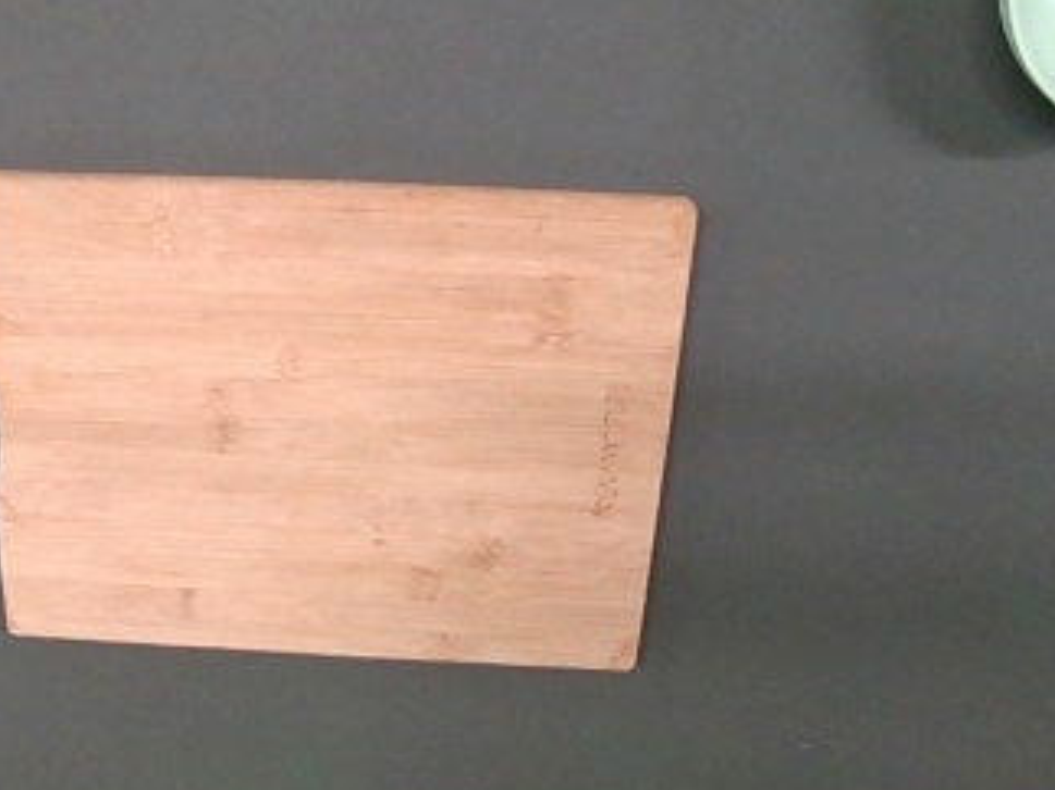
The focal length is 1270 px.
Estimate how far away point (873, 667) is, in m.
0.654
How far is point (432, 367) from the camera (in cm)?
59.4
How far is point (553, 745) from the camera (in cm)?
68.6
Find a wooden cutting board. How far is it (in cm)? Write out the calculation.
Position in the image: (351, 419)
Endpoints: (310, 651), (332, 185)
Span in pixels = √((332 - 310)² + (651 - 185)²) = 467 px
Actual span ≈ 23.7 cm
Distance = focal length · actual span / span in pixels = 1270 · 23.7 / 467 = 64.5 cm
